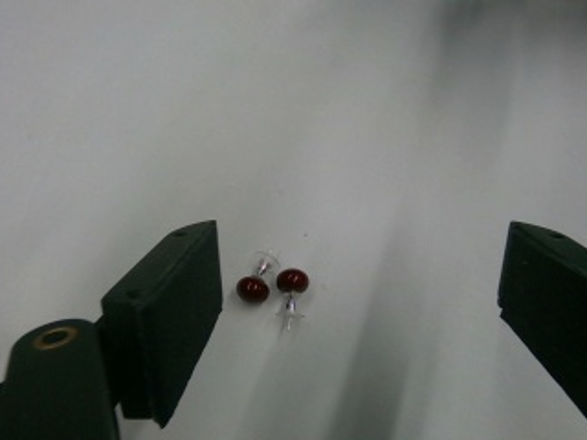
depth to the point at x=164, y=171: 17.1 cm
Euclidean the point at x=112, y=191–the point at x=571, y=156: 20.5 cm
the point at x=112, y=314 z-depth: 6.7 cm
